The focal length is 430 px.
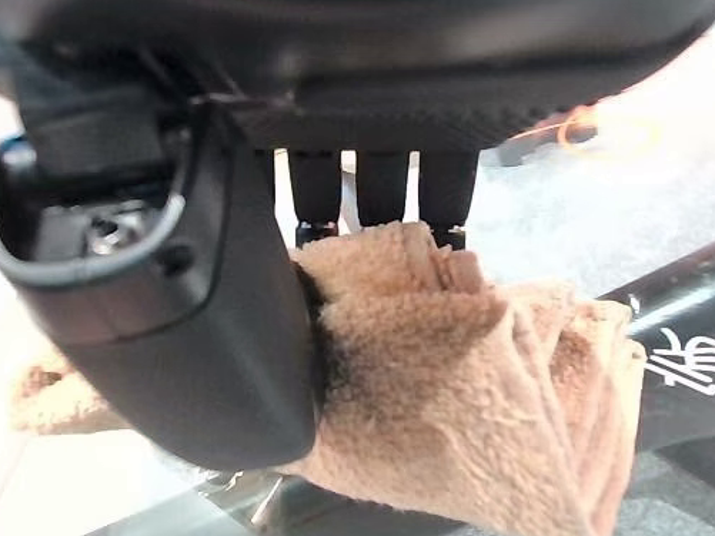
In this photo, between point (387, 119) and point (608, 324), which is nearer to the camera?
point (387, 119)

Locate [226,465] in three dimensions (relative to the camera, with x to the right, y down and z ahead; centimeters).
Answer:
(-2.7, 4.1, 9.0)

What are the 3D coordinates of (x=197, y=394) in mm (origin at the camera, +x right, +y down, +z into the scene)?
(-27, 22, 74)

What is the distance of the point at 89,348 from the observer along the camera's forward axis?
2.47 inches

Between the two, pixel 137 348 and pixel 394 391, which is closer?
pixel 137 348

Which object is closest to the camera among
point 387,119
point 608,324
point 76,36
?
point 76,36

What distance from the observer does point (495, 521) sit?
9.2 cm

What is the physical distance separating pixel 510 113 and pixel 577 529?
0.08 meters

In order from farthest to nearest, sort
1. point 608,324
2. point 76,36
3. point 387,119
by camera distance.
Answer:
point 608,324, point 387,119, point 76,36

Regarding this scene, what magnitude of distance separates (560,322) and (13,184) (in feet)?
0.37

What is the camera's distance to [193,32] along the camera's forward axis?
5.2 cm

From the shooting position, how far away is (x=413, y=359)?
0.09m

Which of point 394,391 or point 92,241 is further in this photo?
point 394,391

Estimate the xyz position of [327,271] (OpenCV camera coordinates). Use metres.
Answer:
(-0.007, 0.001, 0.098)

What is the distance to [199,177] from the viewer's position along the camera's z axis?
0.196ft

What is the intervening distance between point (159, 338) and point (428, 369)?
2.07 inches

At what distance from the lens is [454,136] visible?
80 mm

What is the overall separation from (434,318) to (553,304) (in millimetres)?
34

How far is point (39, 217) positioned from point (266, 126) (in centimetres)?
3.7

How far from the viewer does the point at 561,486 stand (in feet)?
0.30

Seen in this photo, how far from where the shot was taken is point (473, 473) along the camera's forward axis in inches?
3.58

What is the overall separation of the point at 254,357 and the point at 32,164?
4.4 cm

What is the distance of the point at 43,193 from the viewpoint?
6.2 centimetres
